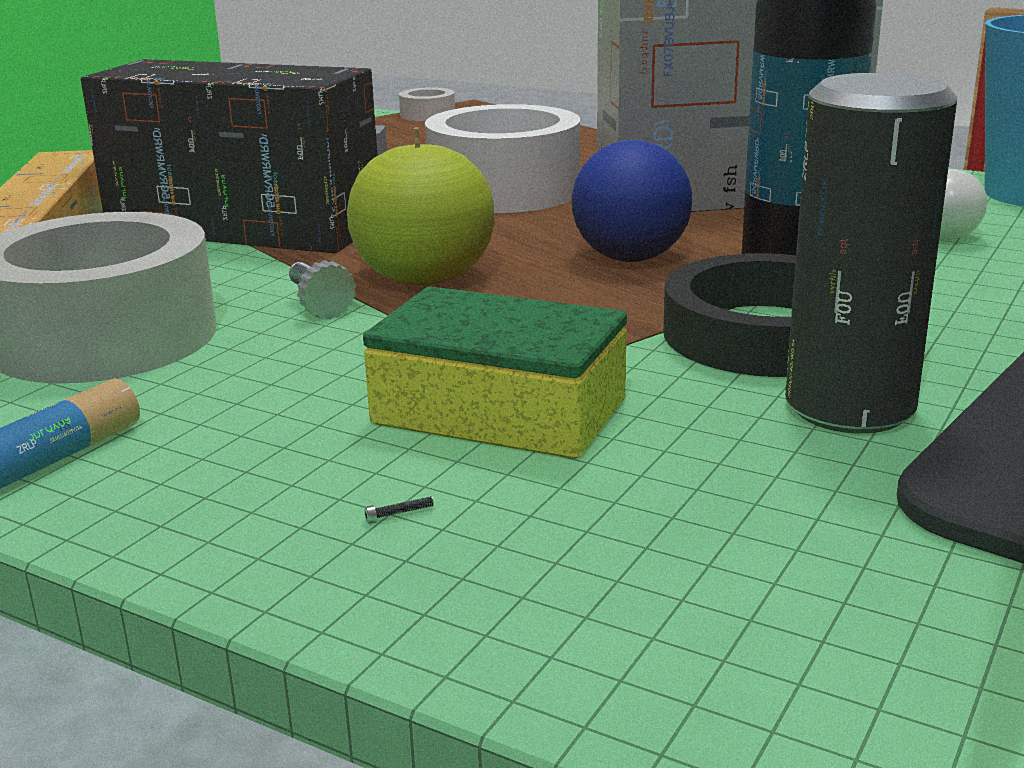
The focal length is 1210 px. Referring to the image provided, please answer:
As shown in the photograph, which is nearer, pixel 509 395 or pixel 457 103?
pixel 509 395

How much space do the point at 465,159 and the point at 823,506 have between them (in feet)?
0.95

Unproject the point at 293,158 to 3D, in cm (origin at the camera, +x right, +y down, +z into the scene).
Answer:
(-12.4, -12.8, 68.6)

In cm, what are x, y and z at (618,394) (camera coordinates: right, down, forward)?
(4.4, 0.4, 50.3)

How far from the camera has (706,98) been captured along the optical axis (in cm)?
73.4

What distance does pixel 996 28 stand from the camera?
73.2cm

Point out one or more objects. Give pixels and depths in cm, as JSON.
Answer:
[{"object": "box", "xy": [234, 147], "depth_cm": 69.6}]

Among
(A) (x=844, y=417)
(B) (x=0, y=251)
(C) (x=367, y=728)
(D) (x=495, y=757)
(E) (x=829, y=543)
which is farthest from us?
(B) (x=0, y=251)

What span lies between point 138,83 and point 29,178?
9.1 centimetres

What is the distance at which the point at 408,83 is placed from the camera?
602.2cm

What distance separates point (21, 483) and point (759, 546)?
0.28 meters

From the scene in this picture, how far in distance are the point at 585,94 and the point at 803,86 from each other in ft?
17.09

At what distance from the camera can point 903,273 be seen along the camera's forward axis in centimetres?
45.1

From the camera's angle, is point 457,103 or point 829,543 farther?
point 457,103

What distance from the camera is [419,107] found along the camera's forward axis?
101.9 centimetres

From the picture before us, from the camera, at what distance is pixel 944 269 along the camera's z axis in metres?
0.66

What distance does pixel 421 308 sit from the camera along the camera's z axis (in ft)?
1.66

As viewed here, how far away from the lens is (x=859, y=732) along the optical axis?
0.32m
